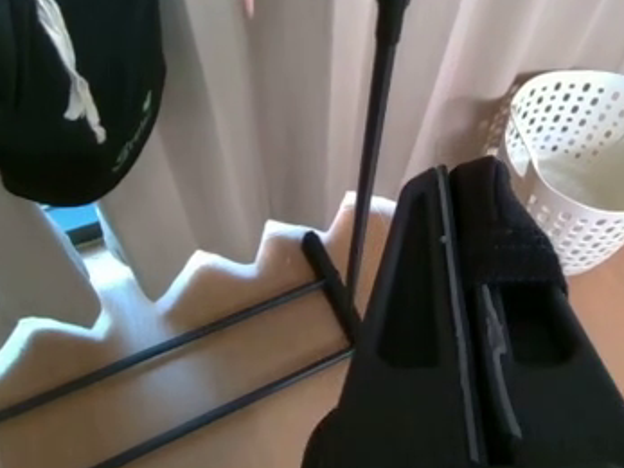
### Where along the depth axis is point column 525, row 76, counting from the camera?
1183 mm

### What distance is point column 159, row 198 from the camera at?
1035 mm

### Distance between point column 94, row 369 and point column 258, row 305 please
322 mm

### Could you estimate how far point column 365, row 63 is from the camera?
1032 mm

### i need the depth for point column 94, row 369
1194 mm

